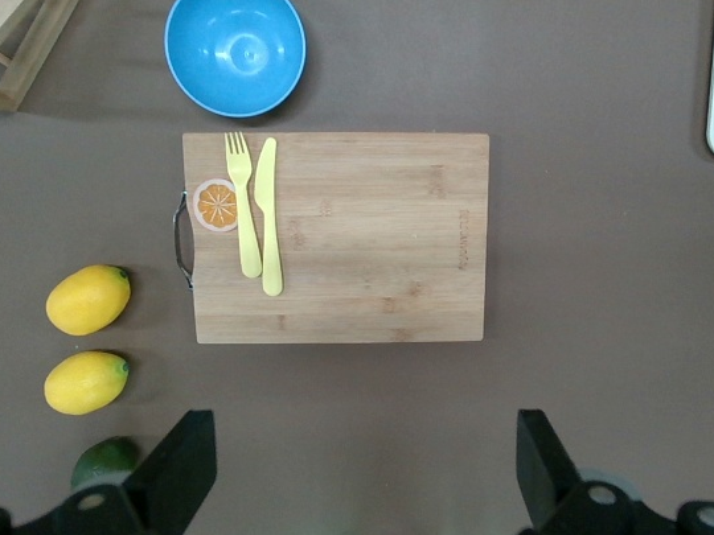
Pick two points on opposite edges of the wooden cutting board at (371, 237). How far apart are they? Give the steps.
True size ≈ 32.1 cm
Edges: (193, 237), (485, 237)
Size in pixels = 485 - 193 = 292 px
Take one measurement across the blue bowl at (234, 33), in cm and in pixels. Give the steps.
True size ≈ 13.2 cm
Edges: (165, 44), (304, 44)
Size in pixels = 304 - 165 = 139 px
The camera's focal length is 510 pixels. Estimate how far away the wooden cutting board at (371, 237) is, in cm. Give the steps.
Depth = focal length · true size / size in pixels = 510 · 32.1 / 292 = 56.1 cm
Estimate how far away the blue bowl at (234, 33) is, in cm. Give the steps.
Depth = focal length · true size / size in pixels = 510 · 13.2 / 139 = 48.4 cm
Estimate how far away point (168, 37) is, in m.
0.487
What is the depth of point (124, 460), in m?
0.570
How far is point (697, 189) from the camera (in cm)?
58.7
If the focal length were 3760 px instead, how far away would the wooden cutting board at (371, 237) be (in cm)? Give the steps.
Depth = focal length · true size / size in pixels = 3760 · 32.1 / 292 = 413.3 cm
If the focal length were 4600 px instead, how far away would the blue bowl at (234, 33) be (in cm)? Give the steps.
Depth = focal length · true size / size in pixels = 4600 · 13.2 / 139 = 436.8 cm
